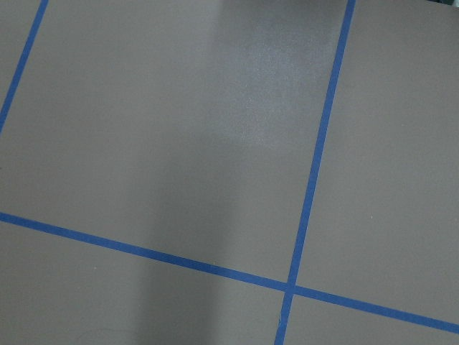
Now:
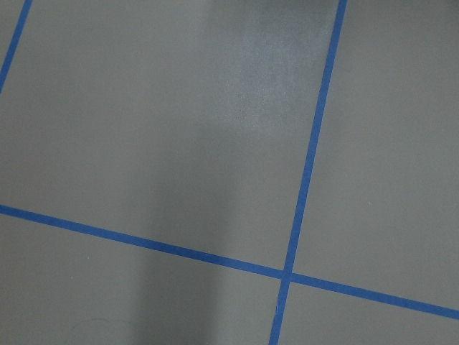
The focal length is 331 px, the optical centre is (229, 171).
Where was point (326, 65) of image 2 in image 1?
[330, 82]
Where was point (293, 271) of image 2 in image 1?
[297, 283]
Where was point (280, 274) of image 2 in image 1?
[283, 286]
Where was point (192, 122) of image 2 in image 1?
[199, 135]
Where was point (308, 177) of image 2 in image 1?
[312, 191]
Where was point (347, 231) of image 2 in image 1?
[350, 244]
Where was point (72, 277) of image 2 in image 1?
[77, 287]
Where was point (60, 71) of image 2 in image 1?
[69, 83]
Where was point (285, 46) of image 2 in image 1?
[290, 62]
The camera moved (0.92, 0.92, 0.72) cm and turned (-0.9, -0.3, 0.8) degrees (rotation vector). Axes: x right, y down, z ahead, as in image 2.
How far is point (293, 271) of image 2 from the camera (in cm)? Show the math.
In image 1: (297, 283)
Lens distortion: small
Corrected for the turn = (297, 283) rotated by (0.9, 0.3, -0.8) degrees = (300, 276)
Disparity in x = 300 - 293 = 7 px, too small to triangulate
Depth ≈ 38.9 cm
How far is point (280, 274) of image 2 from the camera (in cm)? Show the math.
In image 1: (283, 286)
Lens distortion: small
Corrected for the turn = (283, 286) rotated by (0.9, 0.3, -0.8) degrees = (286, 280)
Disparity in x = 286 - 280 = 6 px, too small to triangulate
Depth ≈ 38.9 cm
